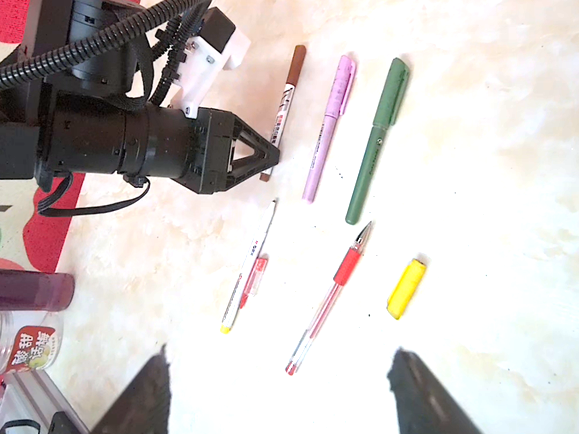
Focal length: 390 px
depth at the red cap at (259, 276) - 39.4 cm
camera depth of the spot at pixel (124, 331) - 51.7 cm
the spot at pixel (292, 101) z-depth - 40.3 cm
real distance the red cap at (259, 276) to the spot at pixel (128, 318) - 22.5 cm
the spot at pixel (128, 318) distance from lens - 51.7 cm
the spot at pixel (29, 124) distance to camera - 23.6 cm
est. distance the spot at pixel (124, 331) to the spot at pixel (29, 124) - 34.1 cm
